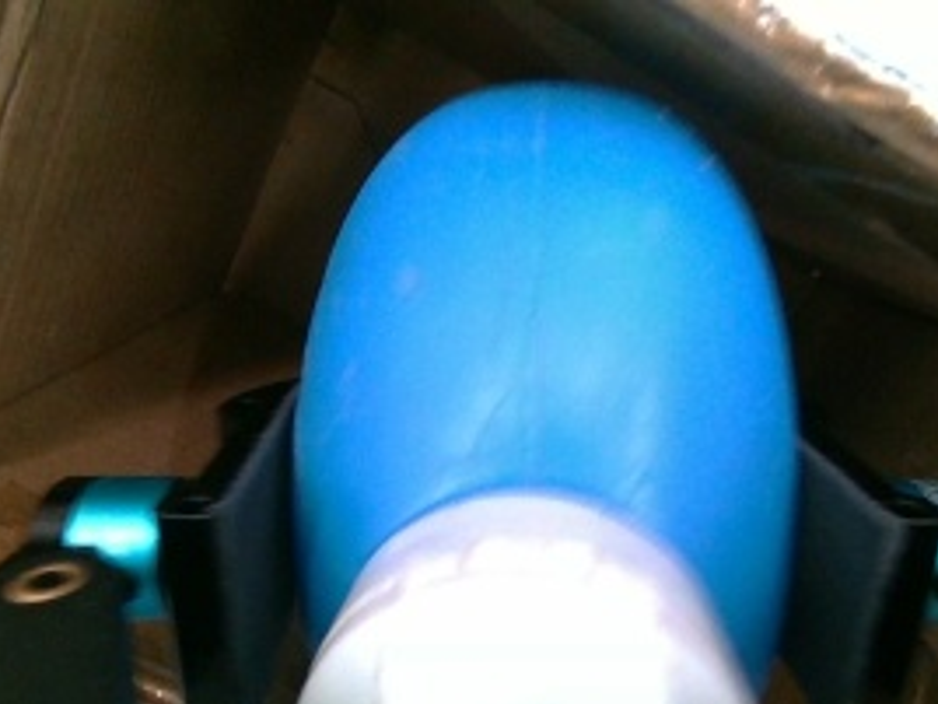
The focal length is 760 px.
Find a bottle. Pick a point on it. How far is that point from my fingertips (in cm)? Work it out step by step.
Where the fingertips would meet: at (513, 471), depth ≈ 11.4 cm
Bottle: at (547, 439), depth ≈ 7.5 cm
Ahead = object depth - fingertip depth = 7.5 - 11.4 = -3.9 cm
Right of the fingertips ≈ 0.0 cm
Down from the fingertips ≈ -0.6 cm
Straight-line distance = √(ahead² + right² + down²) = √((-3.9)² + 0.0² + (-0.6)²) = 3.9 cm
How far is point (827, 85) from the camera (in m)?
0.08
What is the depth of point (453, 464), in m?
0.08
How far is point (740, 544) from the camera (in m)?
0.08
